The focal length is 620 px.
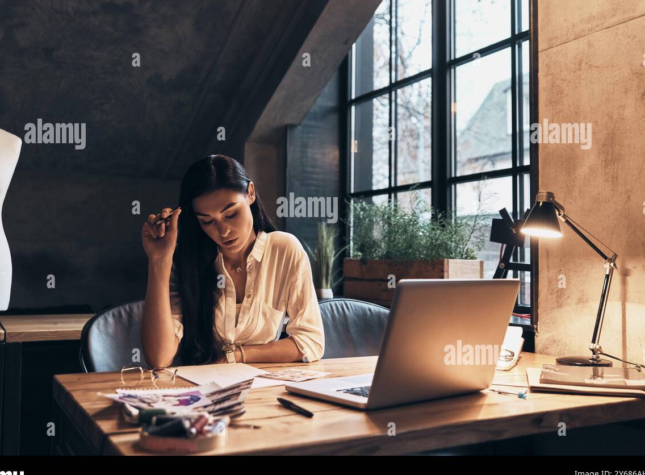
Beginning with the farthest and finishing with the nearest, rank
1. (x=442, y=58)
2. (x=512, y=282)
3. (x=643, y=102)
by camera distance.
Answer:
(x=442, y=58)
(x=643, y=102)
(x=512, y=282)

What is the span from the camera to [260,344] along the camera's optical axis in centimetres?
202

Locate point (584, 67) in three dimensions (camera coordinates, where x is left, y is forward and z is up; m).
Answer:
(-0.93, 2.22, 0.60)

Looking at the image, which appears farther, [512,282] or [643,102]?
[643,102]

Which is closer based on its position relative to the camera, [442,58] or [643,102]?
[643,102]

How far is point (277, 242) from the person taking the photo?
7.51 ft

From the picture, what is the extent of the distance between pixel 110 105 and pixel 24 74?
720 mm

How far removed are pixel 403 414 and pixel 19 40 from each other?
14.5 ft

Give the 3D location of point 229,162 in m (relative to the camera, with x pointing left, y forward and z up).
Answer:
(0.32, 2.12, 0.26)

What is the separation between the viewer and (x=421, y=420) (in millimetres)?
1206

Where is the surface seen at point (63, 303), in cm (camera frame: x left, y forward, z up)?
(258, 607, -66)

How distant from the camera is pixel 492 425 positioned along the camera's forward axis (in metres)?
1.25

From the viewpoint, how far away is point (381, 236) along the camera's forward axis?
3.69 m

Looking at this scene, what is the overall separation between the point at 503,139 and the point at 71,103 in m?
3.57

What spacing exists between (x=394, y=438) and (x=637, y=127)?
1.44m

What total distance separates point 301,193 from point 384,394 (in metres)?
3.87

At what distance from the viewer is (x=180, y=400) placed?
123 cm

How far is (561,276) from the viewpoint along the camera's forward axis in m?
2.28

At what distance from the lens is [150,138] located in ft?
18.9

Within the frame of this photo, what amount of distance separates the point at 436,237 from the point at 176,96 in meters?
3.00

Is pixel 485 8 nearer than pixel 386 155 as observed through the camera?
Yes

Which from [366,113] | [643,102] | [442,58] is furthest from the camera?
[366,113]

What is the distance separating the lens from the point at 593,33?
86.2 inches
